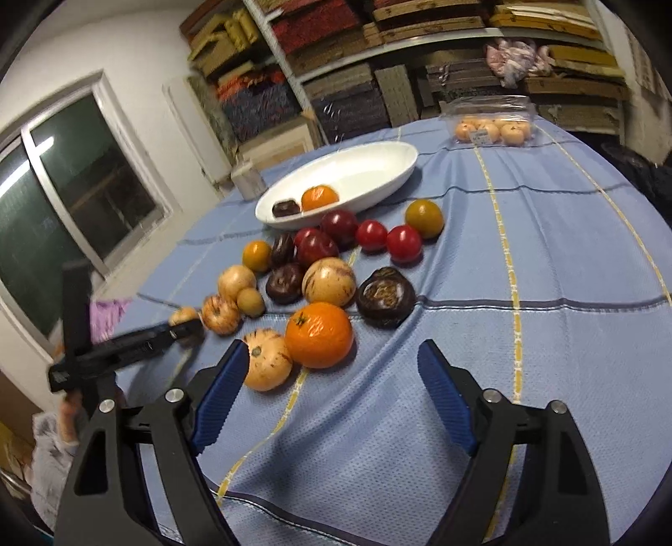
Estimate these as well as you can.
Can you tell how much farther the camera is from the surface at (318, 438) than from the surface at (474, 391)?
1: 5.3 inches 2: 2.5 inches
2: 2.5 inches
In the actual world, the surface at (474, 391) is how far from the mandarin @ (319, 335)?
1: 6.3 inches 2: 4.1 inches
2: 4.1 inches
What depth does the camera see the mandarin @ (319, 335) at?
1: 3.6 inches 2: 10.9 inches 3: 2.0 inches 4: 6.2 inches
4: 6.2 inches
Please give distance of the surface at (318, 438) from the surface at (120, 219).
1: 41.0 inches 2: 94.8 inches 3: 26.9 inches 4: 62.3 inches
4: 62.3 inches
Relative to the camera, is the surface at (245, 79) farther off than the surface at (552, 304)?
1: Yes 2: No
1: Yes
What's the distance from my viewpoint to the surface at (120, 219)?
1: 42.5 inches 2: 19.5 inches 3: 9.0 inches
1: 42.5 inches
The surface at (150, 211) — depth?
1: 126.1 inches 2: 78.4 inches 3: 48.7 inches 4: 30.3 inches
3: 48.7 inches
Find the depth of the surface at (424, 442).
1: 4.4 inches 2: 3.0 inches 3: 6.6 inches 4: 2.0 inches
1: 4.4 inches
